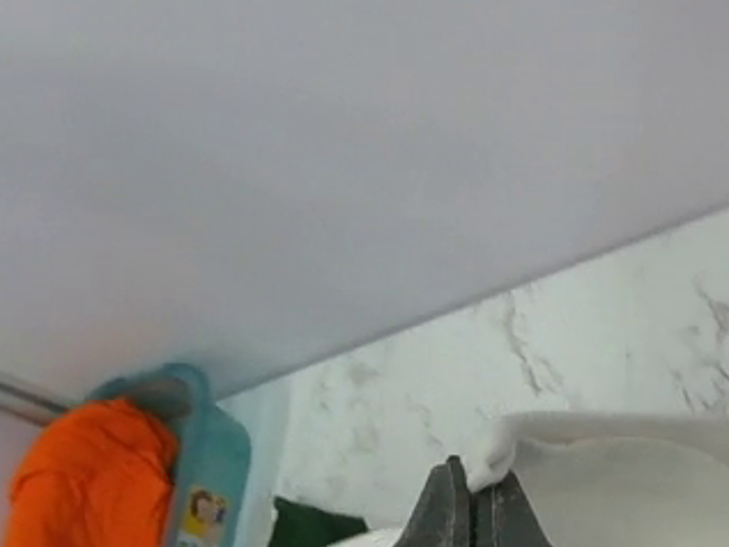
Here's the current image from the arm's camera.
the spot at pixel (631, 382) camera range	0.590 m
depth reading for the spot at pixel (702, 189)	0.593 m
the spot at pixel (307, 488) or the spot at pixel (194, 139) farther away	The spot at pixel (307, 488)
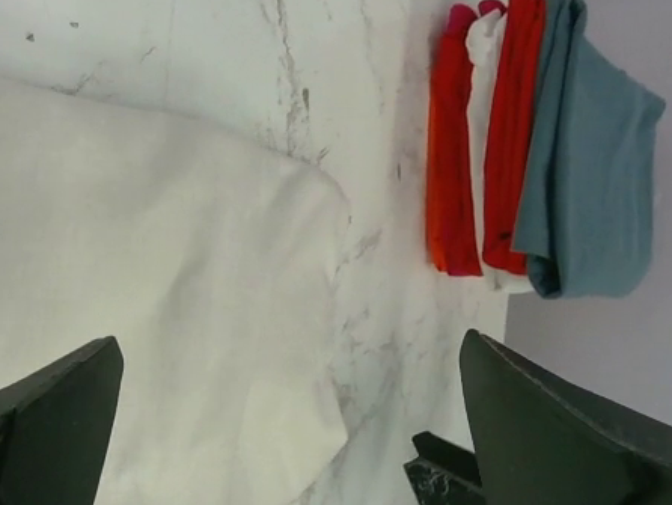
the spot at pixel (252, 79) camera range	0.351 m
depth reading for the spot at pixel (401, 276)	0.506 m
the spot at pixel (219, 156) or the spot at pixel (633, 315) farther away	The spot at pixel (633, 315)
